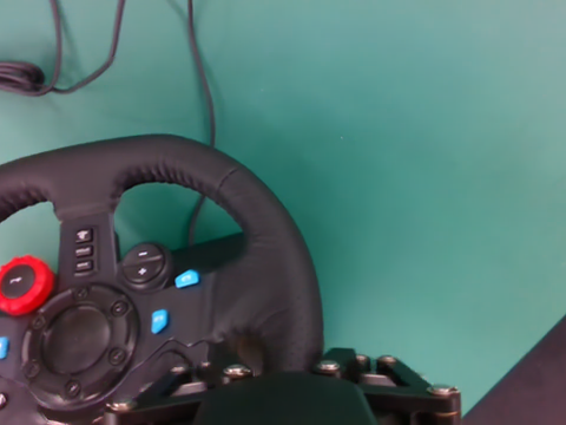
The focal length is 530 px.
> Find the distance between the spot at pixel (18, 30) and the camera.
0.415 metres
> how far the spot at pixel (530, 33) from the spot at pixel (348, 263)
0.238 metres
> how far away is the spot at pixel (348, 263) from the camera in this shot
0.473 metres
